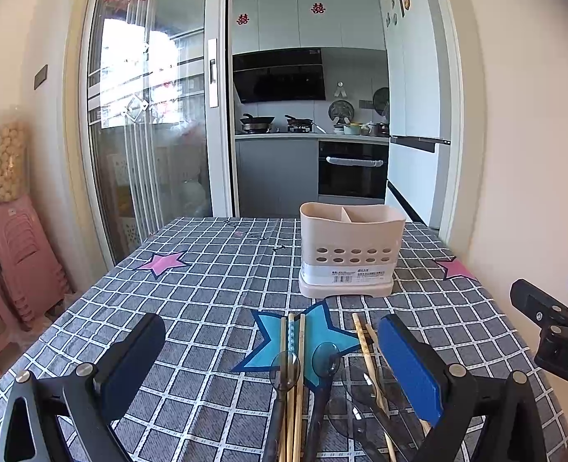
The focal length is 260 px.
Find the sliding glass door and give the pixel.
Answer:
(152, 124)

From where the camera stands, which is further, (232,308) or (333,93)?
(333,93)

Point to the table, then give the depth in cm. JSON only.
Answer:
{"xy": [193, 290], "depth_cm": 40.1}

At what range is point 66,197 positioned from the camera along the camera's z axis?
2.740 ft

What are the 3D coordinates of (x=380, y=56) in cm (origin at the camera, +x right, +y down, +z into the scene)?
(90.6, -160.6, 183.0)

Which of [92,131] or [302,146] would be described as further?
[302,146]

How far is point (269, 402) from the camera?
217mm

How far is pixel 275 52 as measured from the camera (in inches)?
74.94

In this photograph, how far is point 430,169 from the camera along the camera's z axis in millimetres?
716

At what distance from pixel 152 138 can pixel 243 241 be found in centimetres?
52.8

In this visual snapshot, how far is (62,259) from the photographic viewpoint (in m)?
1.02

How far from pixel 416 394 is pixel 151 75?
95.0 cm

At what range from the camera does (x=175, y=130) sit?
2.395 feet

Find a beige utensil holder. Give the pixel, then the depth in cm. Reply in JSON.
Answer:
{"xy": [351, 249], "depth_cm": 35.2}

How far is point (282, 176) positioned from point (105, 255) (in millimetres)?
1527

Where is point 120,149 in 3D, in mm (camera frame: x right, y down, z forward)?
(-611, -317, 788)

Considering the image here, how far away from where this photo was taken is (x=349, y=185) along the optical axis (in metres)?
2.06

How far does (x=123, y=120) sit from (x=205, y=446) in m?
0.98

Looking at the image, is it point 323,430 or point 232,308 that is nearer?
point 323,430

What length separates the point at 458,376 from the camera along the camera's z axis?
58mm
